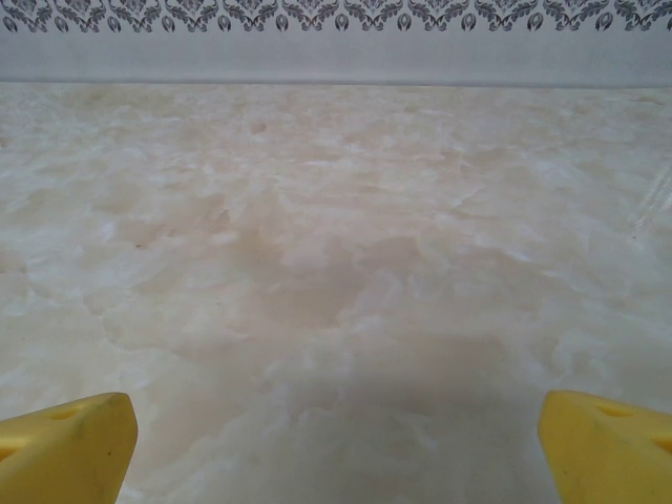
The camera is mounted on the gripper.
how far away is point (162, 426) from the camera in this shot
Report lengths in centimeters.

17.9 centimeters

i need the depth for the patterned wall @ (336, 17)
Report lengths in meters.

0.396 meters

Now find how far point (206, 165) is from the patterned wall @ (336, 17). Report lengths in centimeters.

20.7 centimeters

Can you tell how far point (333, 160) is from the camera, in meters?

0.310 meters

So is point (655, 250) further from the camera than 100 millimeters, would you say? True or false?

True

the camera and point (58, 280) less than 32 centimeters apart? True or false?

True

